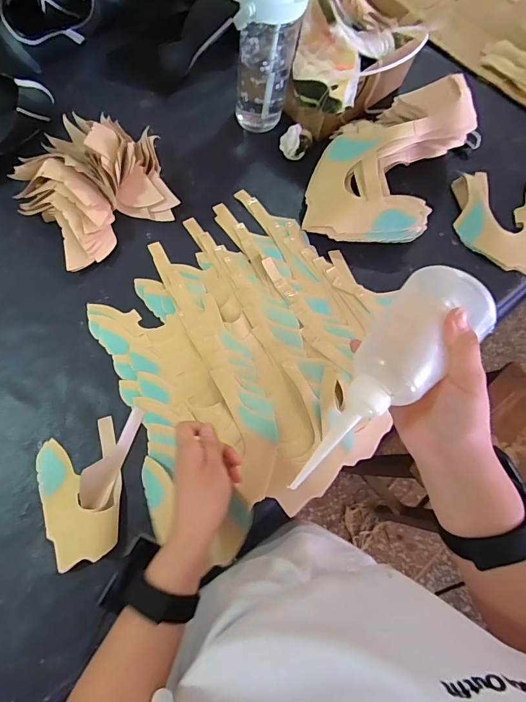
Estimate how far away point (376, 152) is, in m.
0.52
